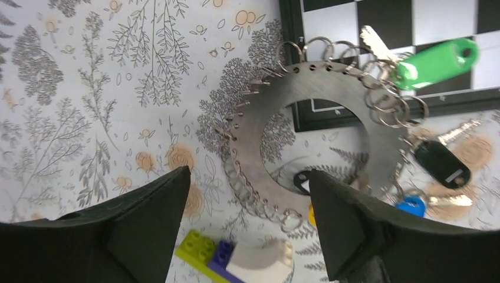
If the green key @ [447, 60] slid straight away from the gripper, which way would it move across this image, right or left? Right.
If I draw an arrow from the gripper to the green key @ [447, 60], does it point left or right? Right.
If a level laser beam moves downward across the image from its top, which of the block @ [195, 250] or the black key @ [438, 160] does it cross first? The black key.
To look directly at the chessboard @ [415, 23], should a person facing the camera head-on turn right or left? Left.
